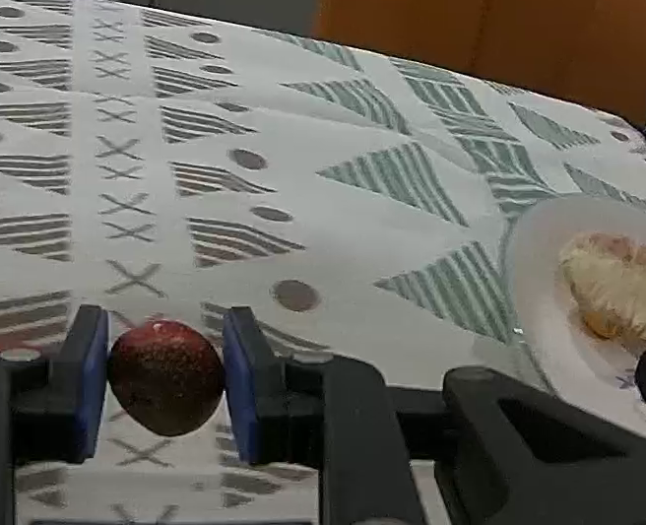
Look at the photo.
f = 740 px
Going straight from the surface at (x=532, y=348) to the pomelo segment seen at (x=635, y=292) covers 2 in.
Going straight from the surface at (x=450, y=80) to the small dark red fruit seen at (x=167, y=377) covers 18 in.
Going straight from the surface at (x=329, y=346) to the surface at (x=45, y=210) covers 5 in.
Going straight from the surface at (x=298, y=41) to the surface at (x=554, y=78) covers 19 in.
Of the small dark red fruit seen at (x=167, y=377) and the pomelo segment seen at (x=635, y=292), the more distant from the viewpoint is the pomelo segment.
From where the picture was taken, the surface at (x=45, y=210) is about 11 in away.
